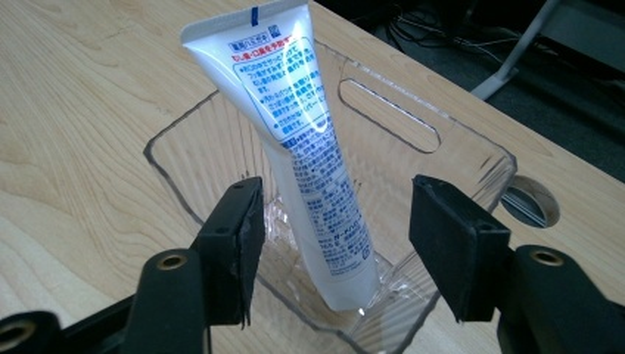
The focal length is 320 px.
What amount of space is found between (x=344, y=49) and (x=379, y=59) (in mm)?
40

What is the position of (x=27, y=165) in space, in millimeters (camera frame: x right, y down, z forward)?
(-203, -8, 227)

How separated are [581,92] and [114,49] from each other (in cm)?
203.0

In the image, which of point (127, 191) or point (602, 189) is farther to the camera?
point (602, 189)

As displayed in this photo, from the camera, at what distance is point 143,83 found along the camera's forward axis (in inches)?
11.35

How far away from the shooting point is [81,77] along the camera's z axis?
0.28 metres

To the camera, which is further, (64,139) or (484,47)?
(484,47)

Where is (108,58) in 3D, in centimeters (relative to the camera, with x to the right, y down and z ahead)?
(-19.4, -11.3, 30.3)

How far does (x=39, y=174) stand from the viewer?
0.22 metres

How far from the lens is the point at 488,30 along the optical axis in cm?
180.8

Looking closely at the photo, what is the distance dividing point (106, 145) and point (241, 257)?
8.95 inches

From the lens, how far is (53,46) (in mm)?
304

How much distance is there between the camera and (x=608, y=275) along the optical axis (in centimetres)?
22.6

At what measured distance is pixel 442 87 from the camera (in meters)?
0.33

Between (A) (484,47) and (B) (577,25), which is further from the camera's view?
(A) (484,47)

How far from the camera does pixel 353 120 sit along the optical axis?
0.543 feet

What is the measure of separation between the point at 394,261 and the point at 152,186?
17.6 cm
